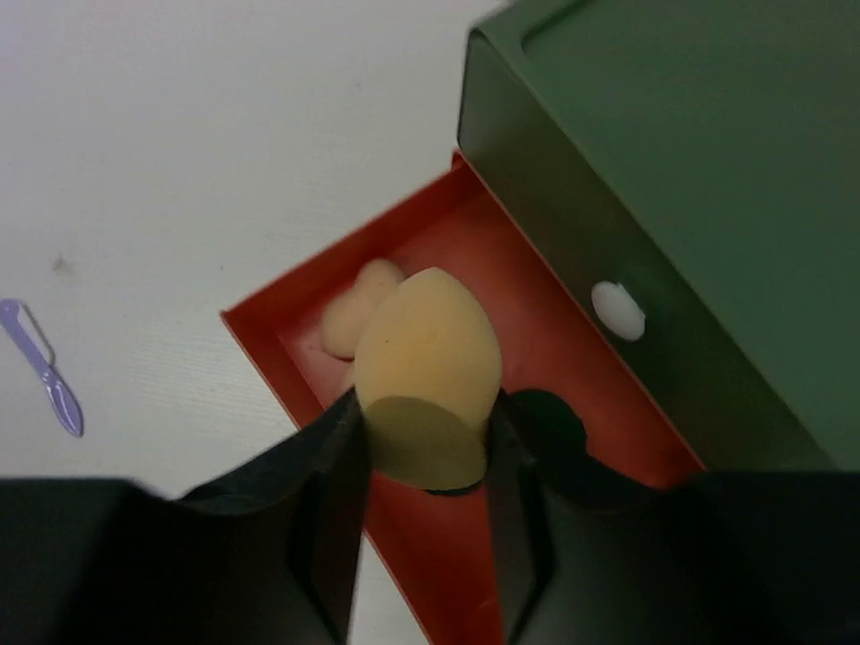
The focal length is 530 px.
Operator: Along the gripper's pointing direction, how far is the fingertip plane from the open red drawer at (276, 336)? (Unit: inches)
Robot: 3.7
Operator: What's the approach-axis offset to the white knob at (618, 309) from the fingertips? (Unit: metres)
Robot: 0.032
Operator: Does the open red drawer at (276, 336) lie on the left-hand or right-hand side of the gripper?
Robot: left
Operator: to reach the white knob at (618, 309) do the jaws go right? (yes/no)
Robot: Yes.
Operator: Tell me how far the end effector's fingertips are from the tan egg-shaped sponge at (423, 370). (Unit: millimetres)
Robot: 32
